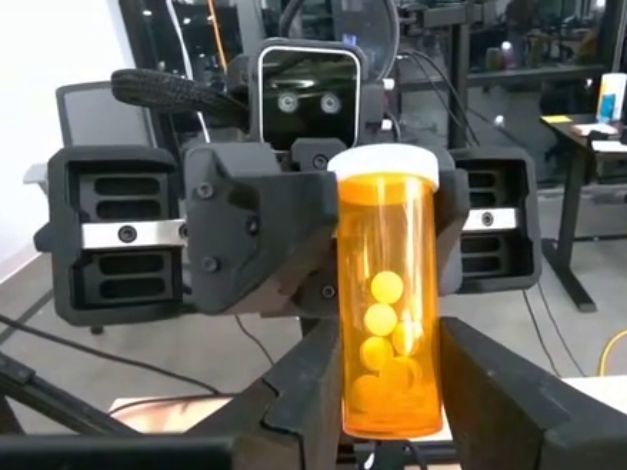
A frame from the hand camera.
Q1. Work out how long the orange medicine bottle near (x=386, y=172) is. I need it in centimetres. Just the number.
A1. 6.5

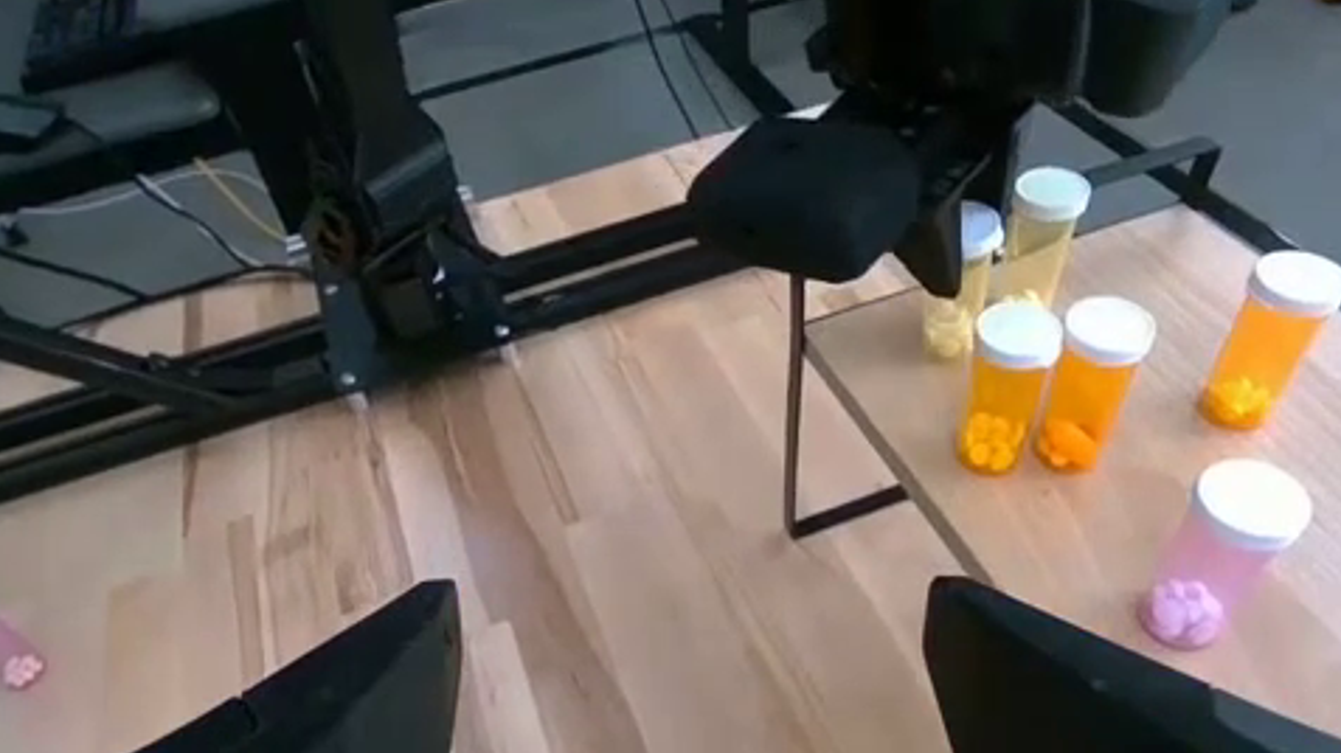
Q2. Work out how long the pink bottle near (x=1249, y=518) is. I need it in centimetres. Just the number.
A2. 6.2

